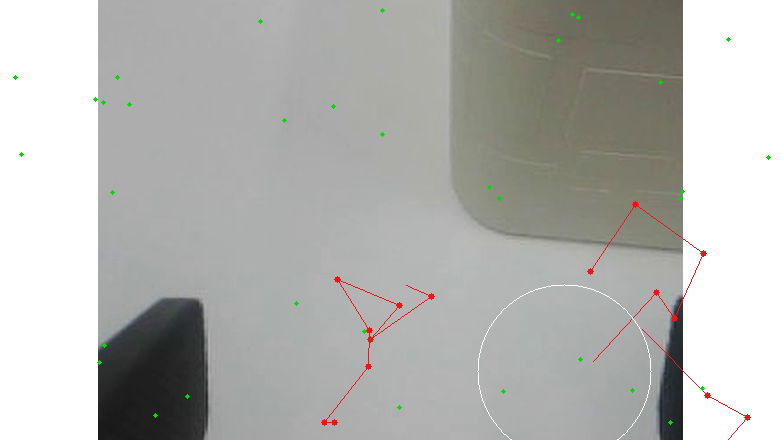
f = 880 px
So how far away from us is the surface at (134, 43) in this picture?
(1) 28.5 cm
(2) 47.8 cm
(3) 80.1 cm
2
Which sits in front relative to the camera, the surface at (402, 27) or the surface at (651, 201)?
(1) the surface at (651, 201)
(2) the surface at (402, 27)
1
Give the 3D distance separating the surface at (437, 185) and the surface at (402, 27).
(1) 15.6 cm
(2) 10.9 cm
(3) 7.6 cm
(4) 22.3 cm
2
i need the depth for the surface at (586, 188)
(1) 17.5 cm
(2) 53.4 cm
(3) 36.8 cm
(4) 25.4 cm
3
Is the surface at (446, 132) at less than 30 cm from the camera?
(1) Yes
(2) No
2
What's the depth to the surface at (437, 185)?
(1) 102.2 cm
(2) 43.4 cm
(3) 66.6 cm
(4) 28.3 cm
2
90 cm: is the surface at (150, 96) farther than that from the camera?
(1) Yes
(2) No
2
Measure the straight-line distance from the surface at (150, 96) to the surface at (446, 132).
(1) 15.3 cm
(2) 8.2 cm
1
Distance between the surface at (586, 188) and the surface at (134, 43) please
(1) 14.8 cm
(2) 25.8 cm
2
